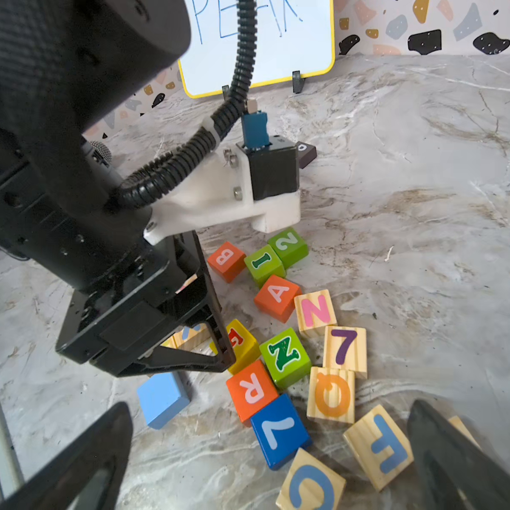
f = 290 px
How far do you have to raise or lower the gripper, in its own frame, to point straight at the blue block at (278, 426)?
0.084 metres down
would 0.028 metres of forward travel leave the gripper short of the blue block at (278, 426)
yes
